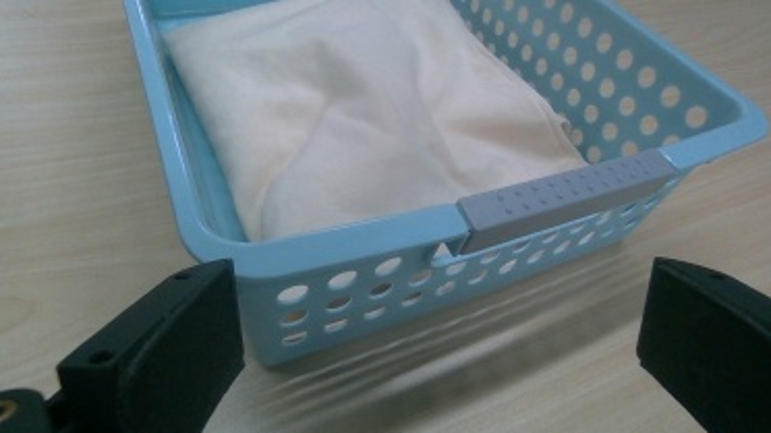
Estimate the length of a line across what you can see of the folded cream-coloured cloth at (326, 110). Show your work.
Real size ≈ 16.9 cm
Edge pixels: (208, 134), (515, 73)
Size in pixels = √((515 − 208)² + (134 − 73)²) = 313 px
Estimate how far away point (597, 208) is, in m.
0.14
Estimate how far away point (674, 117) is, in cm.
20.0
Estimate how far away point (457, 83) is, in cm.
25.7
